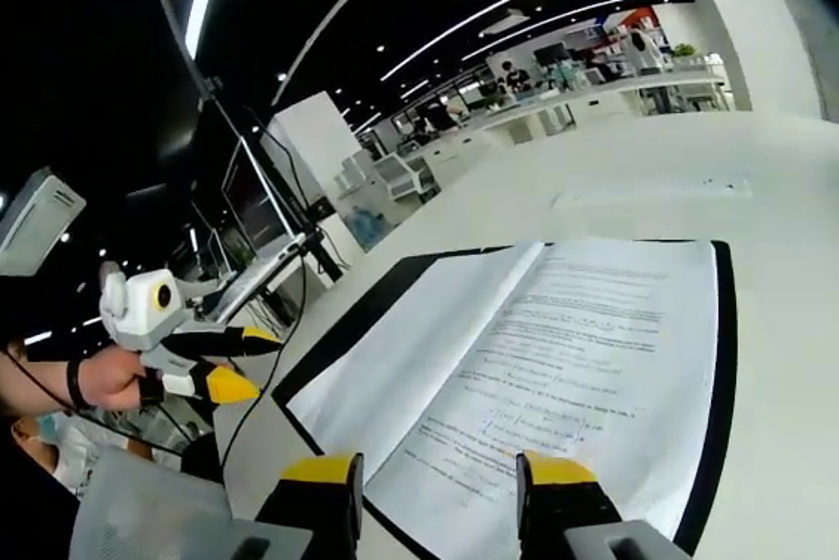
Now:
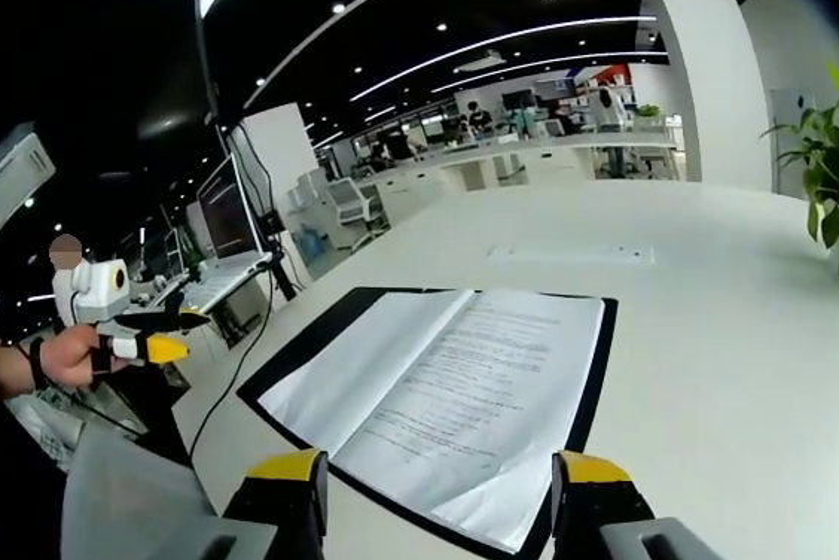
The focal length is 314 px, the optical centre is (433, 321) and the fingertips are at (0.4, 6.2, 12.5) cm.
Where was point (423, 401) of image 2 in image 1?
[485, 407]
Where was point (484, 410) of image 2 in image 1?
[577, 419]
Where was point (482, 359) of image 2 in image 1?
[568, 337]
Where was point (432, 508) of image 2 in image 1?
out of view
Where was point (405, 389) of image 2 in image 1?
[461, 388]
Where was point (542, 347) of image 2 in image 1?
[651, 315]
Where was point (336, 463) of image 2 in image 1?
[370, 497]
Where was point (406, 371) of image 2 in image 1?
[463, 361]
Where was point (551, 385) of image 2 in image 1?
[674, 370]
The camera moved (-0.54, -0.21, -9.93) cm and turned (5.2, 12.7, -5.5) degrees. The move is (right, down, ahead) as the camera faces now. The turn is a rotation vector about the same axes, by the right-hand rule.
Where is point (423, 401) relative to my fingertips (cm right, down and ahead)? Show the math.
Same point in image 1: (485, 407)
Lens distortion: small
With the camera's turn undone = (485, 407) rotated by (-5.2, -12.7, 5.5) degrees = (405, 439)
Parallax in y = 439 - 401 = 38 px
Pixels from centre = 439 - 321 = 118 px
Depth = (focal length * move down - pixels from centre * move ahead) / parallax = (314 * (-0.21) - 118 * (-9.93)) / 38 = (-65.94 - (-1171.74)) / 38 = 1105.8 / 38 = 29.1 cm
Right of the camera = (x - centre x) * depth / focal length = (423 - 433) * 29.1 / 314 = -0.9 cm
Down from the camera = (y - centre y) * depth / focal length = (401 - 321) * 29.1 / 314 = 7.4 cm
Offset = (right, down, depth) - fingertips = (-0.9, 7.4, 29.1) - (0.4, 6.2, 12.5) = (-1.3, 1.2, 16.6) cm
Between the fingers? no
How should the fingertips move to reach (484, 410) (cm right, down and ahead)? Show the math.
Same point in image 1: (577, 419)
Lens distortion: too large to triangulate
Depth ≈ 26.4 cm
Right of the camera ≈ 4.4 cm
Down from the camera ≈ 7.8 cm
Offset = (right, down, depth) - fingertips = (4.4, 7.8, 26.4) - (0.4, 6.2, 12.5) = (4.0, 1.6, 13.9) cm
Between the fingers? no
